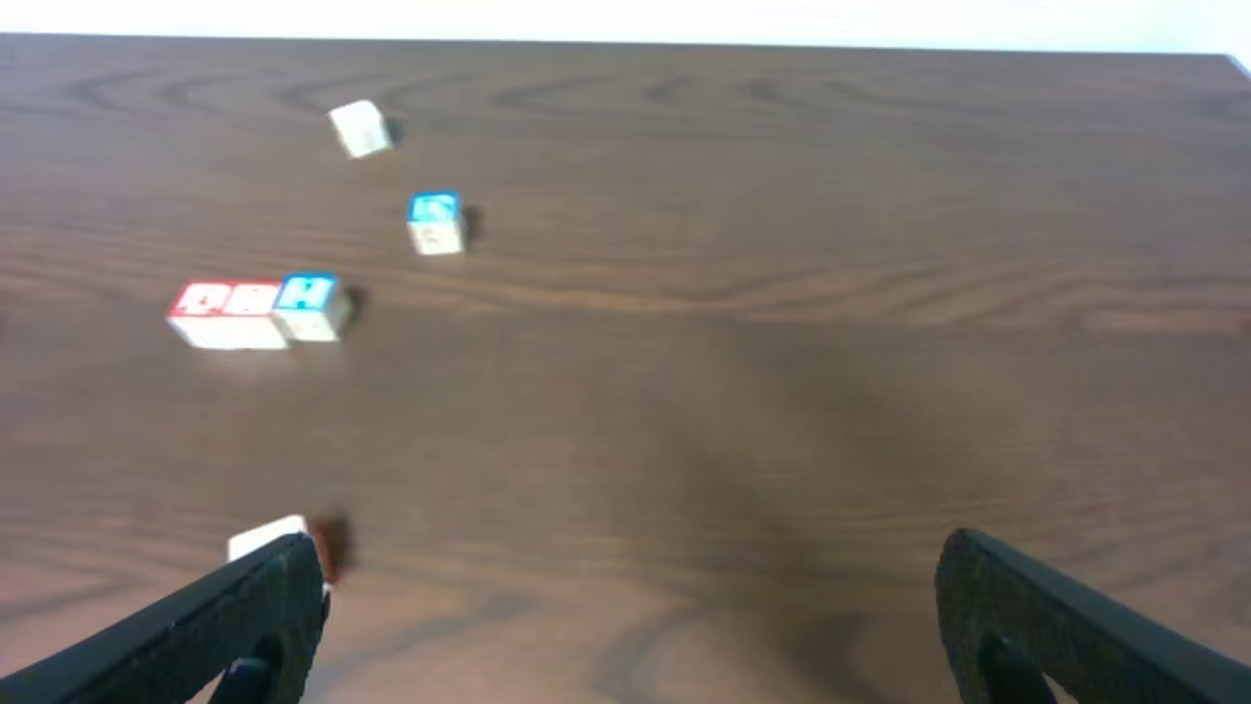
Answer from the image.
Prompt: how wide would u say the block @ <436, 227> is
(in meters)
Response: about 0.035 m

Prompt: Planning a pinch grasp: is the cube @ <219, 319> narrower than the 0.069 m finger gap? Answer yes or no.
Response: yes

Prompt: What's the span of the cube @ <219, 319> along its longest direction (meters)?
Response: about 0.061 m

